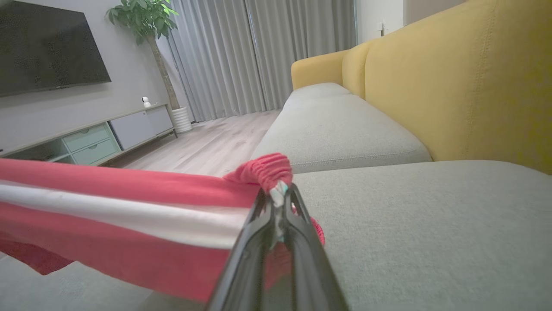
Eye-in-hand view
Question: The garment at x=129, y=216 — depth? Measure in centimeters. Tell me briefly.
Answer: Estimated at 10.3 centimetres.

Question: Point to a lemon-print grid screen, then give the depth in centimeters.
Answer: This image doesn't seem to have a lemon-print grid screen in it.

